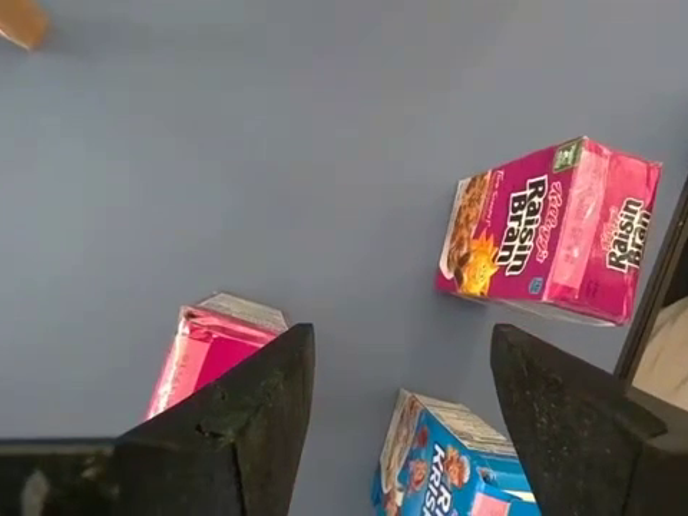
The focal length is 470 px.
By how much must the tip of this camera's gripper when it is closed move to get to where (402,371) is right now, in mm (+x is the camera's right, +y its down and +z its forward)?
(23, 53, 187)

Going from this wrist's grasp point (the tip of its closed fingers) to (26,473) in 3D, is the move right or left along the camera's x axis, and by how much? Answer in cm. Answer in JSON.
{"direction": "left", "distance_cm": 3.9}

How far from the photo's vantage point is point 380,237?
0.967ft

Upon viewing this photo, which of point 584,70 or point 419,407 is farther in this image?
point 584,70

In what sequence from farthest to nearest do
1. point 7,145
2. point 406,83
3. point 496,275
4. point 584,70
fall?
point 584,70 > point 406,83 > point 7,145 > point 496,275

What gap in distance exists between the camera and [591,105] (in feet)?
1.075

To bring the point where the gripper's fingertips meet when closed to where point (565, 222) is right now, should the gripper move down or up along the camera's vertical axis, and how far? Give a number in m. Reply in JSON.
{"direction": "up", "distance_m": 0.034}

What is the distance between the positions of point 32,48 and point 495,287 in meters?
0.276

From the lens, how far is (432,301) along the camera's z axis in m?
0.300

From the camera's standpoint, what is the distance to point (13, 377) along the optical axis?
0.831ft

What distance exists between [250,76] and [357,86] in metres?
0.066

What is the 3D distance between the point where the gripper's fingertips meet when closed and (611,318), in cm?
12.7

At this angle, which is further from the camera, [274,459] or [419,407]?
[419,407]

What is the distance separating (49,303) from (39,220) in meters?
0.045

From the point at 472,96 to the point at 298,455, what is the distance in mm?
281

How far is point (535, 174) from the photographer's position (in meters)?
0.208

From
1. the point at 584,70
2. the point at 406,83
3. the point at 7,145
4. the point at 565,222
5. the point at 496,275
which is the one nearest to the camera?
the point at 565,222

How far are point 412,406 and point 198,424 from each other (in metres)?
0.223

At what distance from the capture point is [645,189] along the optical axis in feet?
0.617

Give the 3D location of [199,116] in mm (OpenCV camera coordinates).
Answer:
(-84, -82, 274)

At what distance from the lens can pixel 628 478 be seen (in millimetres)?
58

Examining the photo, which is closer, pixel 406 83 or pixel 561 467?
pixel 561 467

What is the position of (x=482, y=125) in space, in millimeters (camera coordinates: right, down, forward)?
(94, -90, 310)

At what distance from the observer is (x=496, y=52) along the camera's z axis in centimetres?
31.3

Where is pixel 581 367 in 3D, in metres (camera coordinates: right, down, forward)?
(0.042, 0.019, 0.079)

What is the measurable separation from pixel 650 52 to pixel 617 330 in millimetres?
211

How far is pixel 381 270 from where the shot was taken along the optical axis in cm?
29.5
